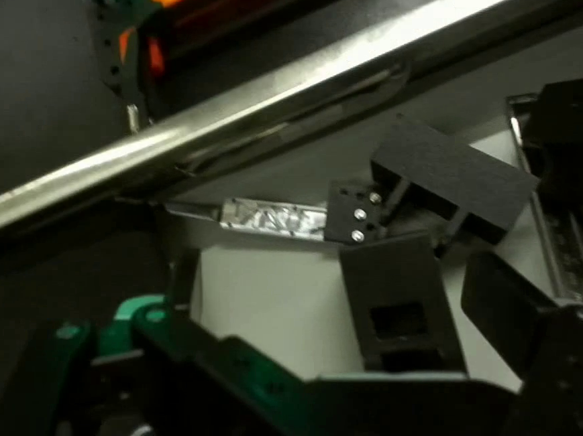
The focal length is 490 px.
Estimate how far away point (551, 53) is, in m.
0.285
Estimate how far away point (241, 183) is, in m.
0.319
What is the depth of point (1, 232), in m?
0.283
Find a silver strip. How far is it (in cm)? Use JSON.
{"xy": [304, 83], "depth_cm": 24.4}
